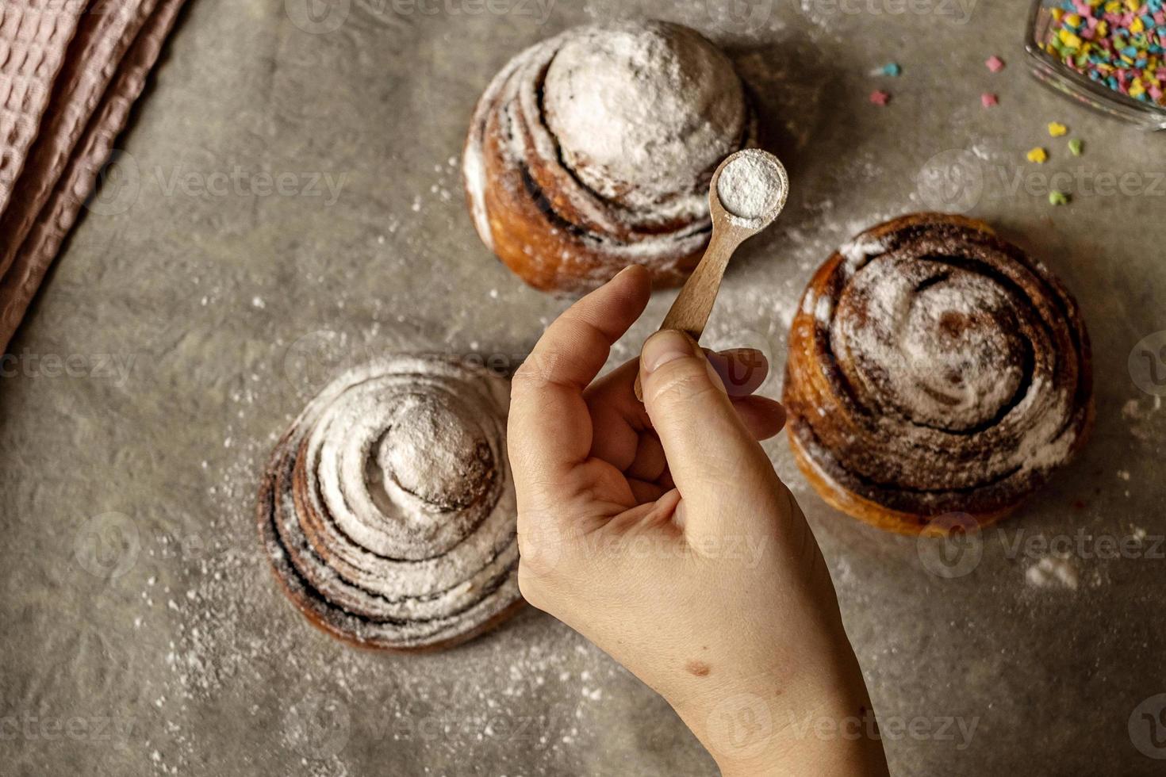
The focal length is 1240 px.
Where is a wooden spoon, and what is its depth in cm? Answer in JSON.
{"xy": [722, 248], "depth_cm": 34.3}
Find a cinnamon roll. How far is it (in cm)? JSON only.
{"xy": [935, 374], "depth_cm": 38.7}
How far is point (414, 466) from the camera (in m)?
0.383
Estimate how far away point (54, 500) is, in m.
0.440
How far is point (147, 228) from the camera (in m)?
0.457
